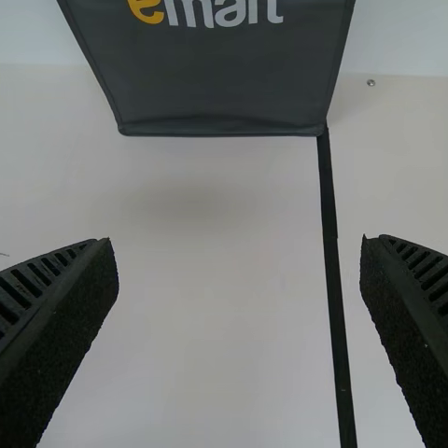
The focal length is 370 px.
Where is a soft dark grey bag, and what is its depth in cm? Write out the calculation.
Position in the image: (184, 67)
Edge pixels: (91, 67), (338, 67)
Span in pixels = 338 - 91 = 247 px
True span: about 28.9 cm
Distance from the camera = focal length * true span / span in pixels = 370 * 28.9 / 247 = 43.3 cm
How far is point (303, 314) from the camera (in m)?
0.43
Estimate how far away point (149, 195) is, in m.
0.49
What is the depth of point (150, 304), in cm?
42.6
